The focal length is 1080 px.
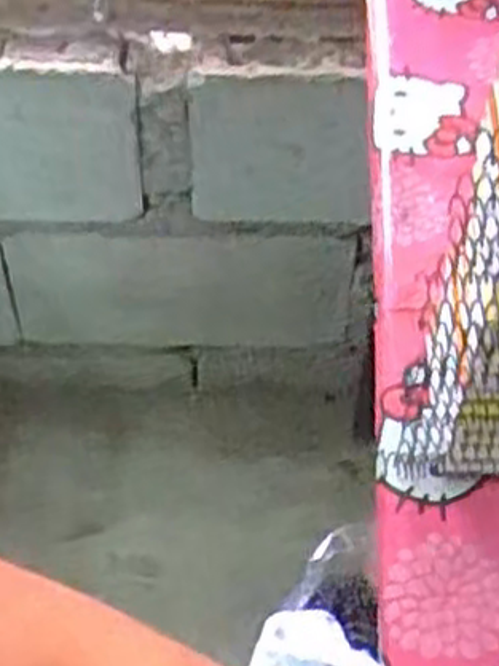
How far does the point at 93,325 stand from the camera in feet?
4.348

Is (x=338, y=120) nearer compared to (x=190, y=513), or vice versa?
(x=338, y=120)

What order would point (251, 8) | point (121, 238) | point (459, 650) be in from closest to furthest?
point (459, 650) → point (251, 8) → point (121, 238)

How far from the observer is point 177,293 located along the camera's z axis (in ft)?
4.224

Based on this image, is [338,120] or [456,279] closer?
[456,279]

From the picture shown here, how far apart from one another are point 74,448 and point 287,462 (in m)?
0.267

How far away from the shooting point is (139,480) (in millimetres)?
1369

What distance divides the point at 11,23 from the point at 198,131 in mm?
202

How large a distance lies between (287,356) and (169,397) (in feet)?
0.514

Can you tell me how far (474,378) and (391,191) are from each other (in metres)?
0.227

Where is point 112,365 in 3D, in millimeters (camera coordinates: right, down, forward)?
(-170, 41, 1362)

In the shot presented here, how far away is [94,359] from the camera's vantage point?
1.357m

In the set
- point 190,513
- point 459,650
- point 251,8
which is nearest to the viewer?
point 459,650

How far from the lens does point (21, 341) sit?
1.338 m

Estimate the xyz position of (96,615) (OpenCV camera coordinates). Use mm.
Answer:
(-41, 76, 293)

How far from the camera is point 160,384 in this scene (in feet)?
4.478

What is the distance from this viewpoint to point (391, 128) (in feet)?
2.299

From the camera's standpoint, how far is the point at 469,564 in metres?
0.511

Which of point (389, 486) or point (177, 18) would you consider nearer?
point (389, 486)

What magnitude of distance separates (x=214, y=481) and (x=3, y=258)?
14.90 inches

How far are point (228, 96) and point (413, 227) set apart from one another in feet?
1.563

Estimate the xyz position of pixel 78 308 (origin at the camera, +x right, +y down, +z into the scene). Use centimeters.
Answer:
(-20.2, -2.9, 130.5)

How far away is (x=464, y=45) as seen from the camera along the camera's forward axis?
764 mm
